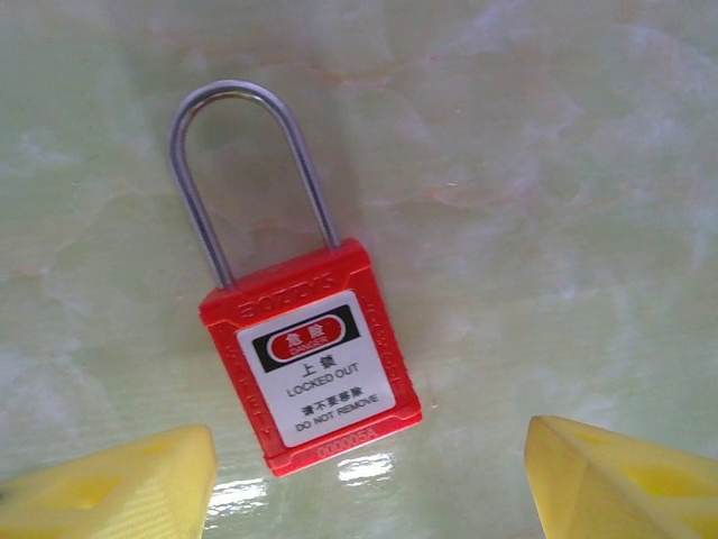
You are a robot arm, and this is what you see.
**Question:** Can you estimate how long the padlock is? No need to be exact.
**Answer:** 4 in

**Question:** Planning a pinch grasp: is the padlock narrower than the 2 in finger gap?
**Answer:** Yes

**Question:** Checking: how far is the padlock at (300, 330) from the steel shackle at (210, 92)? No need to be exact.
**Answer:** 2 in

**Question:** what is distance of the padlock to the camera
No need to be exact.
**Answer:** 4 in

